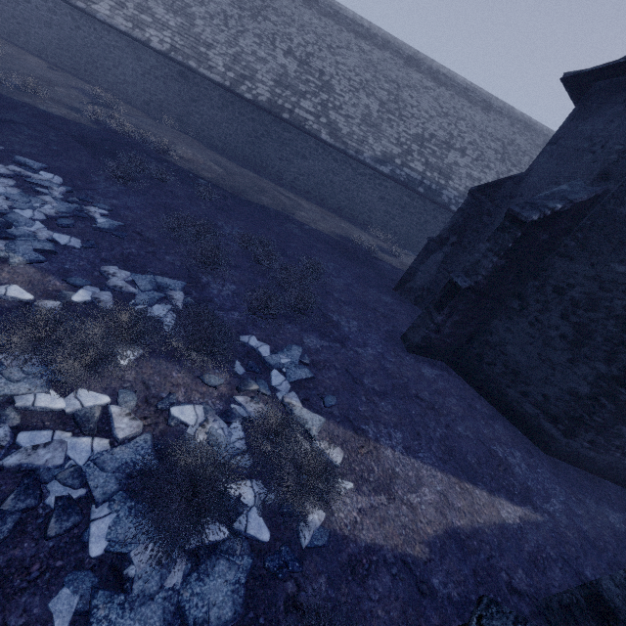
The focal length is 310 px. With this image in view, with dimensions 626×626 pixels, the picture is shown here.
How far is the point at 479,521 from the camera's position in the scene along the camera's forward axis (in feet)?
16.6

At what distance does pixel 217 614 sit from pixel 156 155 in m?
13.7

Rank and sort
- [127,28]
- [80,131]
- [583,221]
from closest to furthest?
[583,221] → [80,131] → [127,28]

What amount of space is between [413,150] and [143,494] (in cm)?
1897

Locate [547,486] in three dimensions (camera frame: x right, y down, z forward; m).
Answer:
(4.89, 3.62, 6.53)

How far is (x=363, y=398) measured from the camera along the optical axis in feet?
20.3

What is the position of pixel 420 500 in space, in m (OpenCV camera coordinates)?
(1.67, 2.93, 4.89)

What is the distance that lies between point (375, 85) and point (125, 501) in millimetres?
21429

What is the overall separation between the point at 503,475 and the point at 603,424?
2.74m

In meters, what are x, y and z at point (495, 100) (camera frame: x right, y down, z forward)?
(11.32, -13.20, 19.42)

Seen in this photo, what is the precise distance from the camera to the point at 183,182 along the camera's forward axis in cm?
1101

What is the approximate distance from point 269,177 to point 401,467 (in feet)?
52.1

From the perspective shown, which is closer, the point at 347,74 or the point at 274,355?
the point at 274,355

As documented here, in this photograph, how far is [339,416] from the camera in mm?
5543

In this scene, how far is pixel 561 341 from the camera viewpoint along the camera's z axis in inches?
277

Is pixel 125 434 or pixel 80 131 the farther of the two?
pixel 80 131

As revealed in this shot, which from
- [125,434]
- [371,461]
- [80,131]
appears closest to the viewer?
[125,434]

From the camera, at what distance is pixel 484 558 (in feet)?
15.1

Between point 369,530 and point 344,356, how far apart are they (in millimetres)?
3447

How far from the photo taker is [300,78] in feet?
54.1

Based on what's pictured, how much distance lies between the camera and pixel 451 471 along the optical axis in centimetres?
566

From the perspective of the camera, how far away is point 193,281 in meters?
6.77
